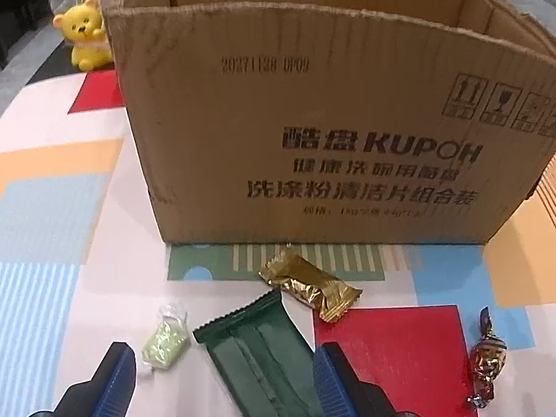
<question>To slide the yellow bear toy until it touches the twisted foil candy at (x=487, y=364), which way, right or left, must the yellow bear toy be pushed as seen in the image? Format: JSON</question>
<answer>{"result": "right"}</answer>
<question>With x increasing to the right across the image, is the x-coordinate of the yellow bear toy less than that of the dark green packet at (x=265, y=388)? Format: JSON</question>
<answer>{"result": "yes"}</answer>
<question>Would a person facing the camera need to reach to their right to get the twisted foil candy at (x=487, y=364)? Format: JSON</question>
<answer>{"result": "no"}</answer>
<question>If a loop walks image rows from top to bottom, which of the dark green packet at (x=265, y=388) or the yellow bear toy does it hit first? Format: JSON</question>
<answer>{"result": "the yellow bear toy"}</answer>
